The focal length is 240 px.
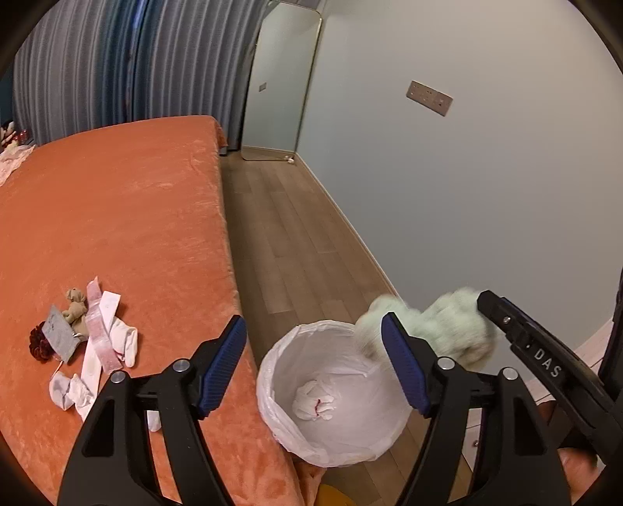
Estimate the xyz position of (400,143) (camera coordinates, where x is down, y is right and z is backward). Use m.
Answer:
(-0.518, 0.417, -1.003)

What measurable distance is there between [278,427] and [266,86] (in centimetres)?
208.1

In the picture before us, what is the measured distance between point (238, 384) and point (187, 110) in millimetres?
1931

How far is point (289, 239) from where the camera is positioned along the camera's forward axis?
132.6 centimetres

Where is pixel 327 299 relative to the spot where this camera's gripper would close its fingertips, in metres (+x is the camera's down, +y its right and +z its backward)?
(0.182, 0.070, -0.973)

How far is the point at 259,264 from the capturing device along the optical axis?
1143mm

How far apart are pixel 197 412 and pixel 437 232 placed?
1014 mm

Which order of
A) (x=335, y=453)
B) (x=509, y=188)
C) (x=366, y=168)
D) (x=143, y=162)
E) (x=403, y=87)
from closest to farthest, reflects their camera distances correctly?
(x=335, y=453)
(x=509, y=188)
(x=143, y=162)
(x=403, y=87)
(x=366, y=168)

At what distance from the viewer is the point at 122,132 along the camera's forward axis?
85.4 centimetres

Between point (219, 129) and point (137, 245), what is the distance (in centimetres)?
103.7

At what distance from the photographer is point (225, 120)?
5.311ft

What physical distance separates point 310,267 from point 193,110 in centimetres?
153.7

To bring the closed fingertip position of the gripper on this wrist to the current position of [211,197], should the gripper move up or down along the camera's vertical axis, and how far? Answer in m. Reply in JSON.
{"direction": "up", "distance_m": 0.196}

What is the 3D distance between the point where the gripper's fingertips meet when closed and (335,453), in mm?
287

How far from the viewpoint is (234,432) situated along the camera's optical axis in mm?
265

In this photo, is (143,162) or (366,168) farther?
(366,168)

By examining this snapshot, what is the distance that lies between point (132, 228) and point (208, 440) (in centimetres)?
50.5

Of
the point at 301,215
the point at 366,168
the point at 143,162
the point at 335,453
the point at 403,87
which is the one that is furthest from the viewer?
the point at 301,215

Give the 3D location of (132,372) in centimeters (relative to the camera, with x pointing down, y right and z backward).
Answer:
(19.6, -29.3, -27.3)

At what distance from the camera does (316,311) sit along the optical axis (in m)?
1.044

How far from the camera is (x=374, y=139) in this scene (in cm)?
114.8

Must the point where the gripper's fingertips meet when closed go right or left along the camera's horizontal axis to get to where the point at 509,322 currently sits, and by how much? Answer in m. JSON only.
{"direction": "right", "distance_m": 0.137}

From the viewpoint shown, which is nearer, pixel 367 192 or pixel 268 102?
pixel 367 192

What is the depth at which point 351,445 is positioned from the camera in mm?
319

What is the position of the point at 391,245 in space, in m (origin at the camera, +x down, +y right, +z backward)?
(-0.036, 0.398, -1.156)

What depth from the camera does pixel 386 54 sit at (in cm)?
91.6

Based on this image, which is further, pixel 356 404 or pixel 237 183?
pixel 237 183
